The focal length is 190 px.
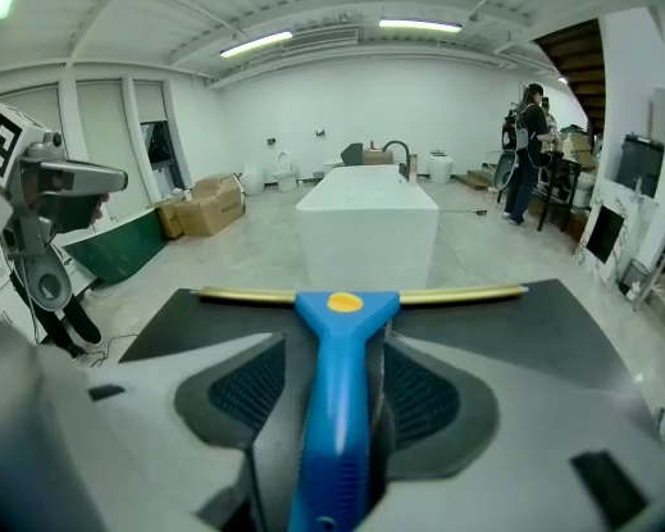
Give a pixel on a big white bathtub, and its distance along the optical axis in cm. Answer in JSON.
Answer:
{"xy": [368, 224], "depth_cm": 95.2}

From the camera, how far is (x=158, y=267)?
1773 mm

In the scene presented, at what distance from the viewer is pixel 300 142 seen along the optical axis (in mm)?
3625

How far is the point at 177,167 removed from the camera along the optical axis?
9.136 feet

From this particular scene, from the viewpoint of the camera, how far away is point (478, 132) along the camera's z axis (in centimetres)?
292.4

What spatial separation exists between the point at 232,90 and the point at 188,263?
4.044 metres

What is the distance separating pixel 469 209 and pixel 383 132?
239.0 cm

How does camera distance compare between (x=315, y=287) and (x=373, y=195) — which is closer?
(x=373, y=195)

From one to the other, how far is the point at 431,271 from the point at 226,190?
8.817 feet

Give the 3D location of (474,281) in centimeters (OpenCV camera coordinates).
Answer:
(101.8, 13.0, 121.5)

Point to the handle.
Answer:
(331,455)

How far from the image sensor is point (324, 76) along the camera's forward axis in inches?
107.91

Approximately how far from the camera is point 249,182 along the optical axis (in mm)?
3777

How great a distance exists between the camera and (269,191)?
393.1 centimetres

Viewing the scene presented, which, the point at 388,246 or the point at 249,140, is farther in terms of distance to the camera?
the point at 249,140

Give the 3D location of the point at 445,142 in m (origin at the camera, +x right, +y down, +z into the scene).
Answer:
(2.372, -2.514, 3.215)

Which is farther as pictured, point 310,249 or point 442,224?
point 442,224

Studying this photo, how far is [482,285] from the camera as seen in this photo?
3.857 ft

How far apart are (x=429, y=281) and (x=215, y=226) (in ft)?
8.349
